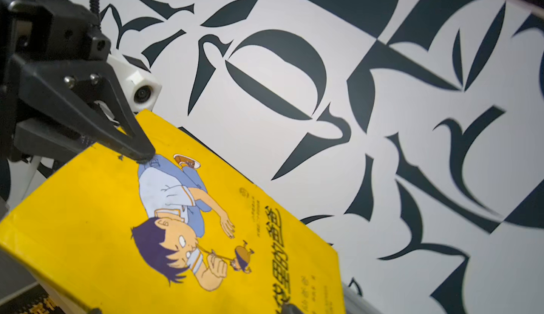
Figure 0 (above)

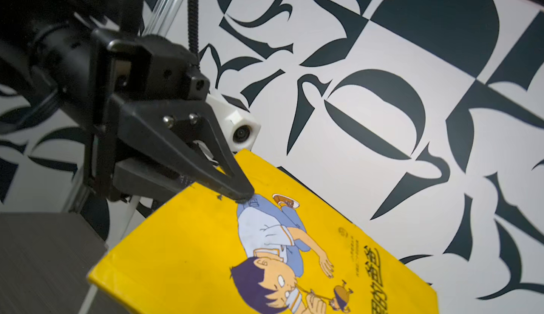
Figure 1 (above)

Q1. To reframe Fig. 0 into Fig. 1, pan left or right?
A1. left

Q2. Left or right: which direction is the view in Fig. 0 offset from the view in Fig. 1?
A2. right

